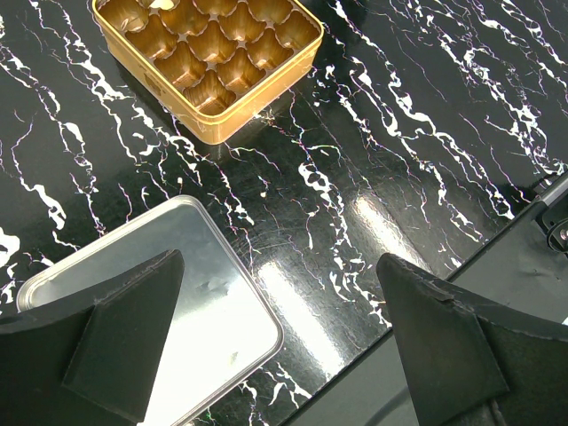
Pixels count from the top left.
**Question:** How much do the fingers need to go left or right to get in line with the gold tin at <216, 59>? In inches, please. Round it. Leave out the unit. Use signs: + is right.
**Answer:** -3

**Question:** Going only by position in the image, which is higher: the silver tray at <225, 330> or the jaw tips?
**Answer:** the jaw tips

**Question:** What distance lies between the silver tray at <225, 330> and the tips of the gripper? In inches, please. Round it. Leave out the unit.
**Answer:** 9

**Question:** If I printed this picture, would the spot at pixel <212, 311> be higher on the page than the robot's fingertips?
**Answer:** no

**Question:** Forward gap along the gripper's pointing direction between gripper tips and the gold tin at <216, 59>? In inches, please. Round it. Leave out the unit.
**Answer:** 12

